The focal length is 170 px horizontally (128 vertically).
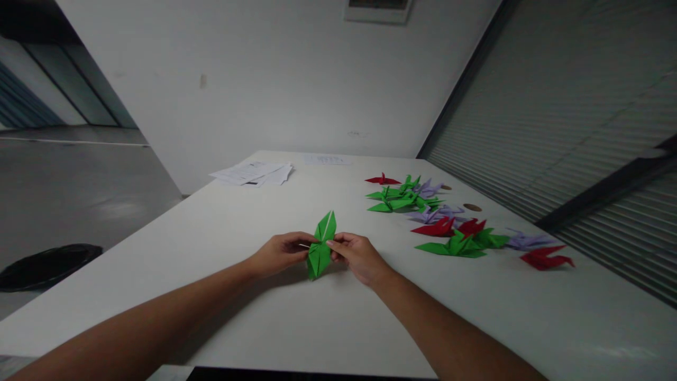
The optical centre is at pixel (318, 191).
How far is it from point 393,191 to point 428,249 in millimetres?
296

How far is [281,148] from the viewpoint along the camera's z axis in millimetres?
1262

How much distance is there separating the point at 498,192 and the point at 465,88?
0.775 m

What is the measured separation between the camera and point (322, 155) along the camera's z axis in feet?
3.468

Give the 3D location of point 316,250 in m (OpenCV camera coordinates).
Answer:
(-0.004, 0.158, 0.337)

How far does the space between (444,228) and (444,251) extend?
82 millimetres

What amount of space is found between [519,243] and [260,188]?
809 mm

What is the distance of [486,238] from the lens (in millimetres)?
433

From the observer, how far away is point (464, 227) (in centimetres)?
48.8

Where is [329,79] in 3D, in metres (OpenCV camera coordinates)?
(0.073, -0.961, 1.095)

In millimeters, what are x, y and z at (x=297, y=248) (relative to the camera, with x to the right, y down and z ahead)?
(-45, 165, 361)

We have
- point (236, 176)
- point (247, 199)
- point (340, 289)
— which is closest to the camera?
point (340, 289)

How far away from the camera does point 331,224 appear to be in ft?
1.200

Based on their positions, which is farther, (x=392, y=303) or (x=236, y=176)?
(x=236, y=176)

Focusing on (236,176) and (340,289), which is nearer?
(340,289)

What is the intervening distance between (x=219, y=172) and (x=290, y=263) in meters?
0.662

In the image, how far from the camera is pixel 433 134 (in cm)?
108.6

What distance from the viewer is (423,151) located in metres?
1.149

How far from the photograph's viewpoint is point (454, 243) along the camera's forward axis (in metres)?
0.415

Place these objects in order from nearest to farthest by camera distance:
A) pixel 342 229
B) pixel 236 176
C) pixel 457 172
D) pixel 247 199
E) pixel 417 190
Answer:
pixel 342 229 → pixel 247 199 → pixel 417 190 → pixel 236 176 → pixel 457 172

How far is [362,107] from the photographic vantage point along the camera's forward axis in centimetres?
113.7

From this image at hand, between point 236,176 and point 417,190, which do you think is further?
point 236,176

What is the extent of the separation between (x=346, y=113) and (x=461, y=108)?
655 millimetres
